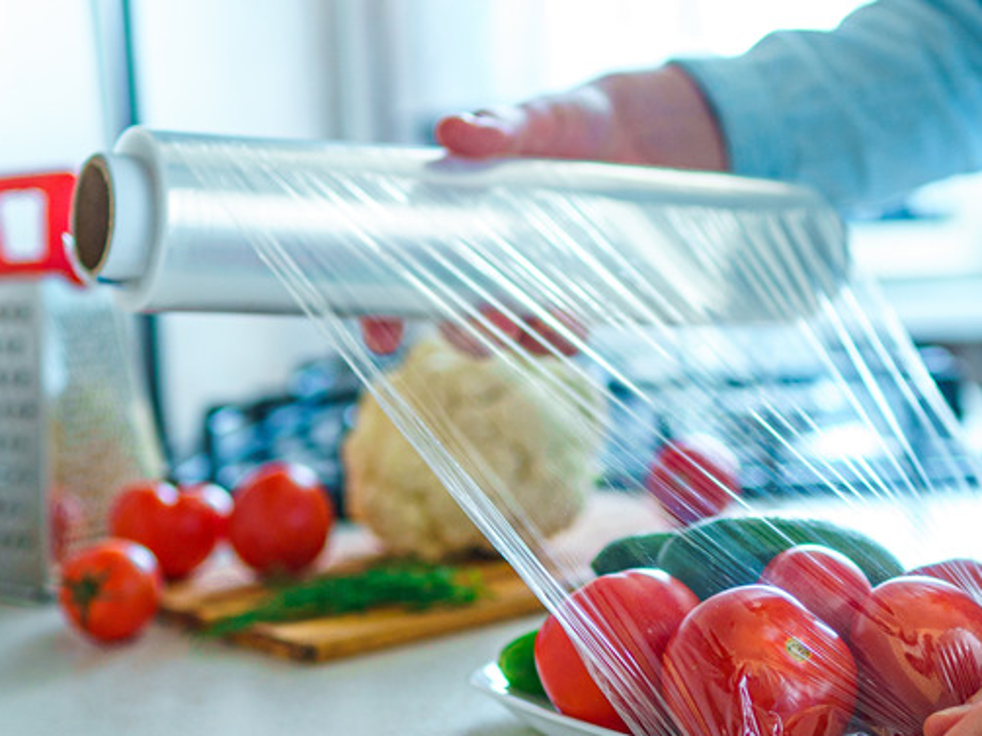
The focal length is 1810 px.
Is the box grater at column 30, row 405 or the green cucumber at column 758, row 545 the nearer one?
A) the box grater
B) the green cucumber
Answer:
B
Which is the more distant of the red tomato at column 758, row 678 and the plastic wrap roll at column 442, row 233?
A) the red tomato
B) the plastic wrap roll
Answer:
B
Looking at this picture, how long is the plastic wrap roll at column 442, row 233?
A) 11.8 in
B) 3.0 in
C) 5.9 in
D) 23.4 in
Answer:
A
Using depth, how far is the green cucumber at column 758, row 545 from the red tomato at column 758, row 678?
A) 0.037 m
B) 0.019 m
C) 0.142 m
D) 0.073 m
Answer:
D
